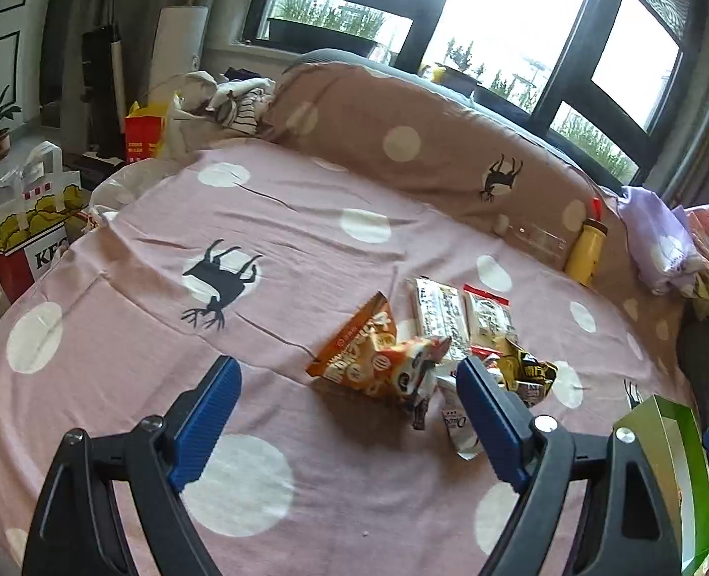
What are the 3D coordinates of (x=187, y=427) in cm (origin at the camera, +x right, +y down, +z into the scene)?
(-4.6, 3.9, 7.0)

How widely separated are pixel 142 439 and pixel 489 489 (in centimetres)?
23.5

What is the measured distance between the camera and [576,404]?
273mm

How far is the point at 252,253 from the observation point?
28.5 cm

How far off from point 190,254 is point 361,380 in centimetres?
19.0

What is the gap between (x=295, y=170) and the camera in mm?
428

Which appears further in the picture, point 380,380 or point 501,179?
point 501,179

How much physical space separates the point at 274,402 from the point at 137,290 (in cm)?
14.3

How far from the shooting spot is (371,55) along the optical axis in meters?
0.939

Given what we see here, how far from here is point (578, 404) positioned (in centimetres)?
27.3

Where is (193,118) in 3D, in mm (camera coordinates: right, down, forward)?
(-286, -298, 434)

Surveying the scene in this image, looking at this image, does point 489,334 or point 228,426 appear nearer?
point 228,426

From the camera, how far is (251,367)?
0.207 m

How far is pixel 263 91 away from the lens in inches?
19.79

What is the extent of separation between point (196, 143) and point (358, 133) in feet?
0.970

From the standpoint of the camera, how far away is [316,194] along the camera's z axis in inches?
15.56

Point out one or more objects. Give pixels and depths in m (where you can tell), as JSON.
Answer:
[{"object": "paper KFC bag", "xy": [29, 230]}, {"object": "orange packet", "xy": [356, 351], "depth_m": 0.212}, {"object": "brown dotted pillow", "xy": [401, 130], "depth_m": 0.500}, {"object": "pink polka-dot sheet", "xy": [300, 230], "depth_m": 0.333}]

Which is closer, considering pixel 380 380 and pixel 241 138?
pixel 380 380
